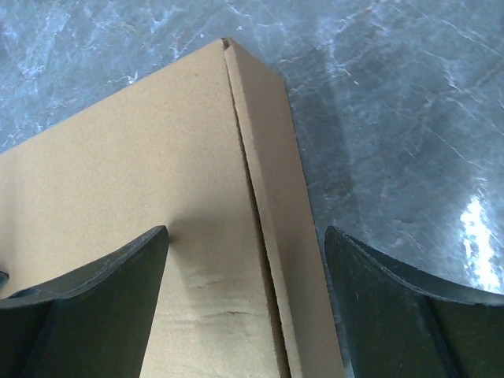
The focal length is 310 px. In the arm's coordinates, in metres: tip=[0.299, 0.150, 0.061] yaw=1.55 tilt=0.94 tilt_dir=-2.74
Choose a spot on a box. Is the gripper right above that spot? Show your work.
Box: at (190, 151)
Where the gripper would land: (246, 232)
Offset right in the image ≈ -0.021 m
Offset up in the image ≈ 0.040 m
Image right, in the arm's axes = (cos(yaw), sin(yaw)) = (cos(1.55), sin(1.55)) = (0.021, 1.000)
Image up, in the arm's axes = (-sin(yaw), cos(yaw)) = (-1.000, 0.021)
Move = offset right × image right + offset up × image up = -0.021 × (0.021, 1.000) + 0.040 × (-1.000, 0.021) = (-0.040, -0.020) m
Target = tip + move = (0.299, 0.150) + (-0.040, -0.020) = (0.259, 0.130) m
Distance to move = √((-0.040)² + (-0.020)²) = 0.045 m
Lined up (within 0.02 m)? 0.045 ≥ 0.02, so no
